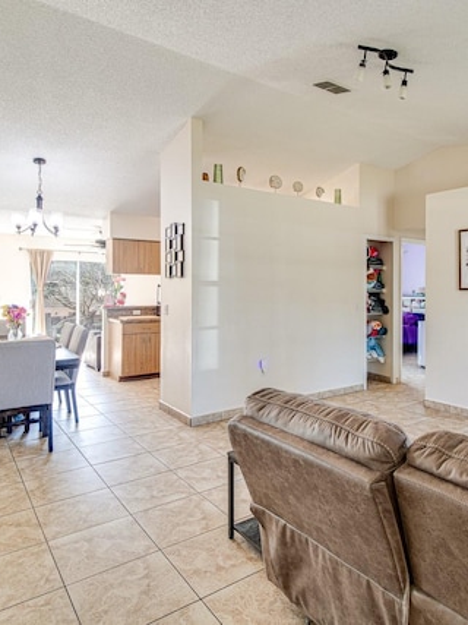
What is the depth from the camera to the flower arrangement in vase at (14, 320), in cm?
474.6
